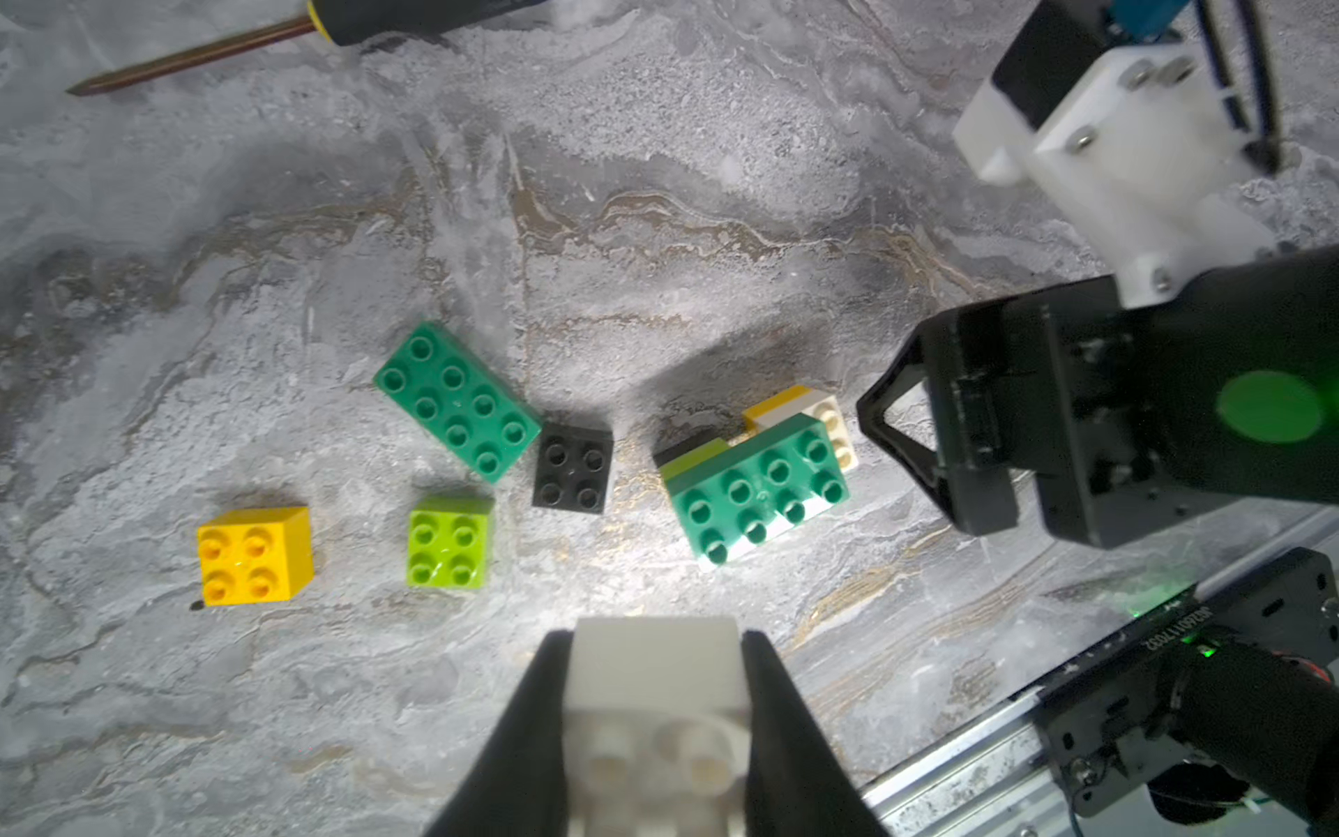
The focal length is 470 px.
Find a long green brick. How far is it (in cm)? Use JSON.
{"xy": [434, 379], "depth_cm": 19.4}
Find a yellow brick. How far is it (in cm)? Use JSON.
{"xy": [253, 542], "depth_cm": 19.1}
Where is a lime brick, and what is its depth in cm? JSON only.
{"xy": [448, 524], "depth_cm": 20.3}
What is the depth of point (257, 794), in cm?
22.2
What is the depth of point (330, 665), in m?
0.22
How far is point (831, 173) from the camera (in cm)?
22.2
